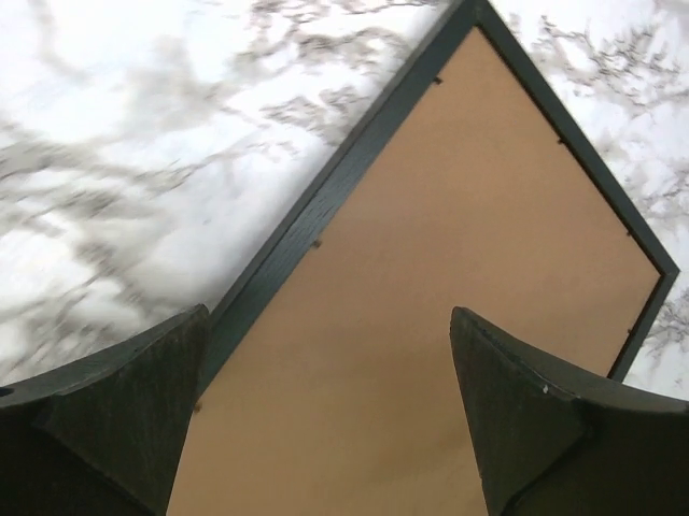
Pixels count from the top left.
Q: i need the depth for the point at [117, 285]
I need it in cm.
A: 23.1cm
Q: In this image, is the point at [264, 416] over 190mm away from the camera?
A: yes
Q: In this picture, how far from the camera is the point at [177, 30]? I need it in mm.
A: 232mm
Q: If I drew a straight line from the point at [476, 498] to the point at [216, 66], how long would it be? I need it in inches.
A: 14.3in
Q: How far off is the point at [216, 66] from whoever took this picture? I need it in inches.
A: 9.5in
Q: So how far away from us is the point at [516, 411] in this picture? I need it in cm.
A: 9.1cm
